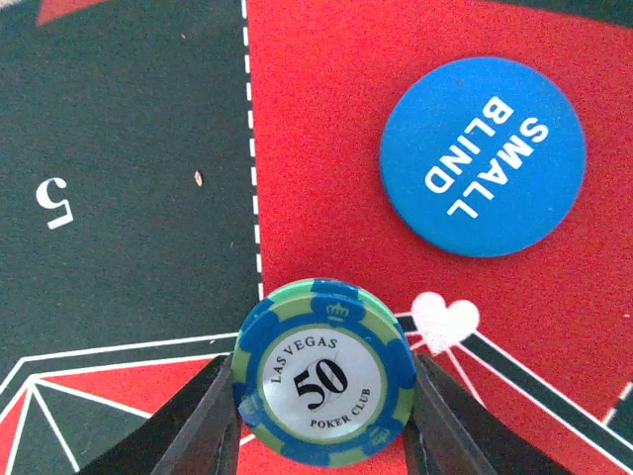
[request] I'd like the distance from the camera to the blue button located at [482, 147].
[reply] 93 mm
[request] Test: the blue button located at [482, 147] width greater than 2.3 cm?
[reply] yes
